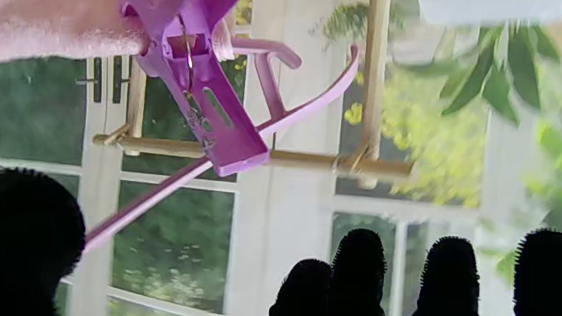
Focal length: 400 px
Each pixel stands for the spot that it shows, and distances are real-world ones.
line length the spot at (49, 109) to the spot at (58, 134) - 4.4 centimeters
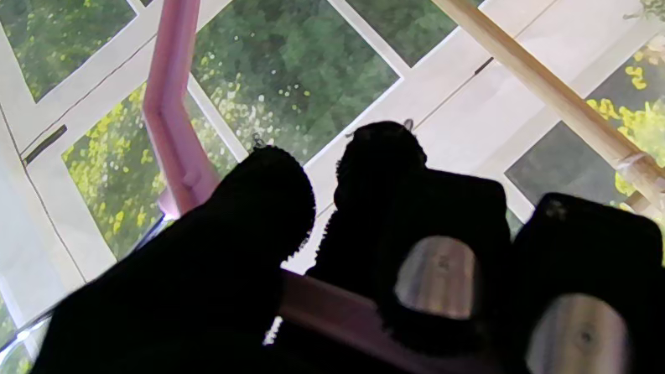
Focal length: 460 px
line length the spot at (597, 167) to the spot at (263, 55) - 36.6 centimeters
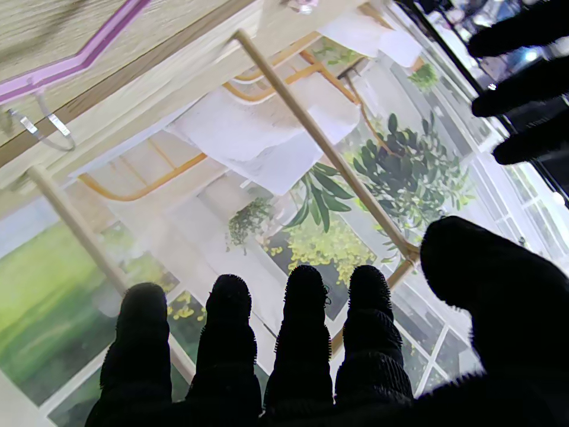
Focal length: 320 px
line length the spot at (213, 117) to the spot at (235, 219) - 17.9 centimeters
